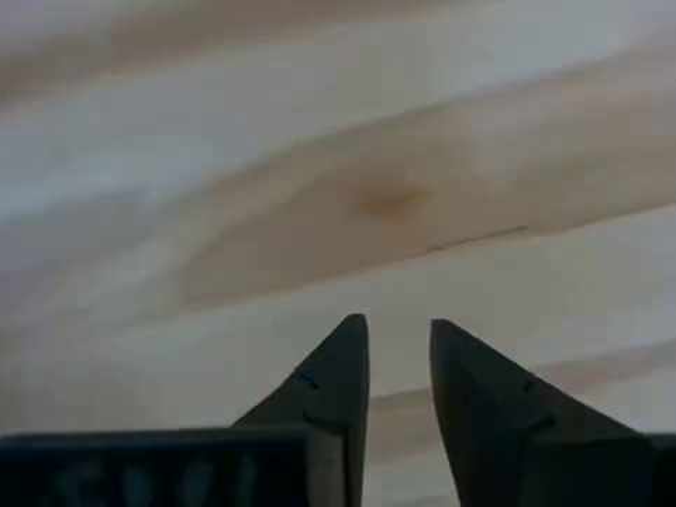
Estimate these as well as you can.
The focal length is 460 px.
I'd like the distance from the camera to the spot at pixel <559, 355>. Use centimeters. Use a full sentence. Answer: The spot at pixel <559, 355> lies at roughly 14.6 centimeters from the camera.
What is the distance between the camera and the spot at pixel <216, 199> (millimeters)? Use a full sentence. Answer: From the viewpoint of this photo, the spot at pixel <216, 199> is 138 millimeters away.
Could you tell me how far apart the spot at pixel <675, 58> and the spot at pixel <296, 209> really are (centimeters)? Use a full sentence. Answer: Going straight from the spot at pixel <675, 58> to the spot at pixel <296, 209> covers 11.0 centimeters.
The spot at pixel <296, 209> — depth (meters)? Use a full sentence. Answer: In camera coordinates, the spot at pixel <296, 209> has a depth of 0.137 meters.
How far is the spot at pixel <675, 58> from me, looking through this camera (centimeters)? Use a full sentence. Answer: Along the camera's viewing axis, the spot at pixel <675, 58> is 11.4 centimeters out.
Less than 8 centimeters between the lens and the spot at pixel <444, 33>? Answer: no
